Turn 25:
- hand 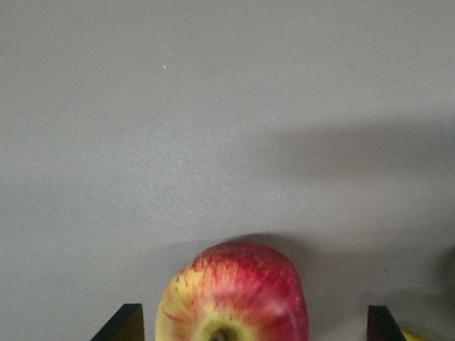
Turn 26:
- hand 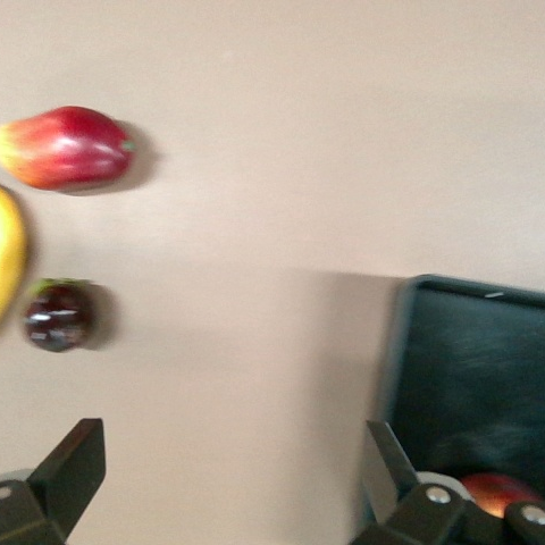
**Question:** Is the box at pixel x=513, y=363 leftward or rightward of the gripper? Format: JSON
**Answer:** {"result": "right"}

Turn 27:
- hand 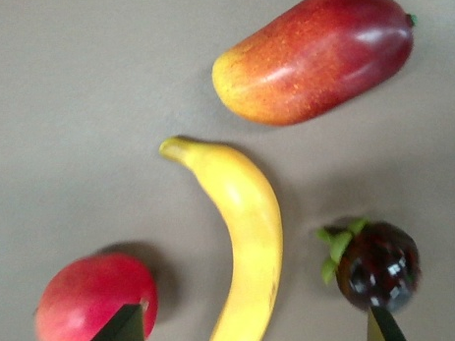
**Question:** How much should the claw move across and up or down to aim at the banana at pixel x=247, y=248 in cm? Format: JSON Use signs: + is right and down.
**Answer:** {"right_cm": -1.1, "down_cm": -1.0}

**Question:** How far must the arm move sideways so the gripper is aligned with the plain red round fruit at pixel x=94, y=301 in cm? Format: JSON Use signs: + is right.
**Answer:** {"right_cm": -10.9}

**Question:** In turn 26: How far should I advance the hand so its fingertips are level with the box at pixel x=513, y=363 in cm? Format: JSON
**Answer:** {"result_cm": 19.0}

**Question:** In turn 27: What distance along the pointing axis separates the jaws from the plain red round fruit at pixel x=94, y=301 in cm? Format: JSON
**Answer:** {"result_cm": 7.7}

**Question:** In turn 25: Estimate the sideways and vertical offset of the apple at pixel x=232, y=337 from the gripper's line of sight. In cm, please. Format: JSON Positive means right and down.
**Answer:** {"right_cm": -0.9, "down_cm": 0.3}

